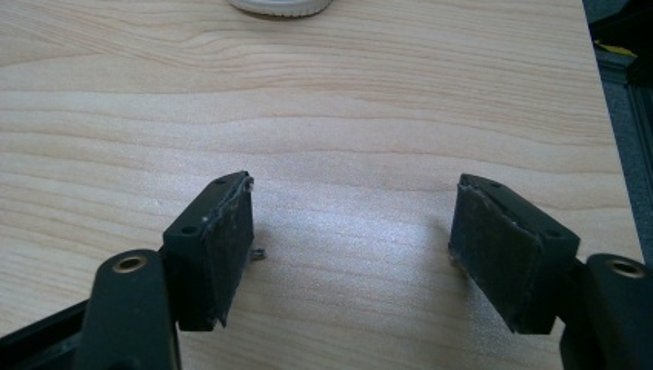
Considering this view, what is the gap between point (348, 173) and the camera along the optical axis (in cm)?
11.9

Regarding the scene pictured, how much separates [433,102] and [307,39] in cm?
6.4

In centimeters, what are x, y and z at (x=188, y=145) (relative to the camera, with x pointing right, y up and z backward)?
(-5.1, 1.4, -12.3)

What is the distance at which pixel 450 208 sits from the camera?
4.44 inches

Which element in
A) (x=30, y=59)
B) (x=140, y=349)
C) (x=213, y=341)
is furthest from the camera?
(x=30, y=59)

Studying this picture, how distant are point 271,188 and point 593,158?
118mm

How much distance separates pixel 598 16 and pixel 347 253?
1147mm

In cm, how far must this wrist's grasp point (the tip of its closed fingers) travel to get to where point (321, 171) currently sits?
1.7

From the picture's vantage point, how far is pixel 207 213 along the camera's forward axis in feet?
0.224

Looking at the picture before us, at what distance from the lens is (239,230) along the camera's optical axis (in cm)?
8.1

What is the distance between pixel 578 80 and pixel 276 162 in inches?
5.21

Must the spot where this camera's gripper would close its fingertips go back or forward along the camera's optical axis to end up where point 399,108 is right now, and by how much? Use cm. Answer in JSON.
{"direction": "forward", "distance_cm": 2.0}

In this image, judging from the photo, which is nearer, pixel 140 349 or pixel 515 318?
pixel 140 349

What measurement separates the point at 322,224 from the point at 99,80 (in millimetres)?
113

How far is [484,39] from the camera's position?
0.153 m

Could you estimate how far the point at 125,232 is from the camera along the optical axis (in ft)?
0.352

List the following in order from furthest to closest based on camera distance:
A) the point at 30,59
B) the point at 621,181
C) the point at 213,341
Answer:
the point at 30,59
the point at 621,181
the point at 213,341

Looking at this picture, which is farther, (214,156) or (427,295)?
(214,156)

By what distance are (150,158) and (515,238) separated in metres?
0.117

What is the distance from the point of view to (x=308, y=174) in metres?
0.118

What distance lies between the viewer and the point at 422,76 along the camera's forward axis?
14.2 cm

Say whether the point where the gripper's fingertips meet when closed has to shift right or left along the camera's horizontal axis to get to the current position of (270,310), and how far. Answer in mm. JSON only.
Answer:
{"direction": "left", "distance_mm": 25}

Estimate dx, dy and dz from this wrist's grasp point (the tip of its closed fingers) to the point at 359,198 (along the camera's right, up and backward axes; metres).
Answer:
(0.003, 0.002, -0.002)

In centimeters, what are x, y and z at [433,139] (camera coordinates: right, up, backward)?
(4.1, 1.7, -12.6)

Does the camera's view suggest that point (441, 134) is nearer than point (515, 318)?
No

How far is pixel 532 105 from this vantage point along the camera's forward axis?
0.442 ft

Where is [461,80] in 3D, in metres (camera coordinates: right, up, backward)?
(0.057, 0.044, -0.141)
